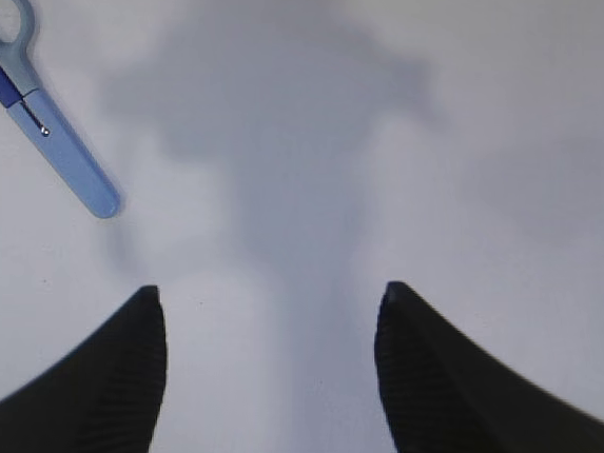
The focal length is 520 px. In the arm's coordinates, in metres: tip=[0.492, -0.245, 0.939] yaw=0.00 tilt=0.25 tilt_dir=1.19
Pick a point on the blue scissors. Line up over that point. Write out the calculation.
Blue scissors: pixel (3, 70)
Going straight down, the gripper lands at: (236, 185)
Offset right in the picture ≈ -0.108 m
Offset up in the picture ≈ 0.057 m
Picture right, in the arm's axes = (cos(yaw), sin(yaw)) = (cos(0.00), sin(0.00)) = (1.000, 0.000)
Picture up, in the arm's axes = (-sin(yaw), cos(yaw)) = (0.000, 1.000)
Move = offset right · picture right + offset up · picture up = -0.108 · (1.000, 0.000) + 0.057 · (0.000, 1.000) = (-0.108, 0.057) m
New position = tip + move = (0.492, -0.245) + (-0.108, 0.057) = (0.384, -0.188) m
Distance to move = √((-0.108)² + 0.057²) = 0.122 m
Lined up already (within 0.02 m)? 0.122 ≥ 0.02, so no
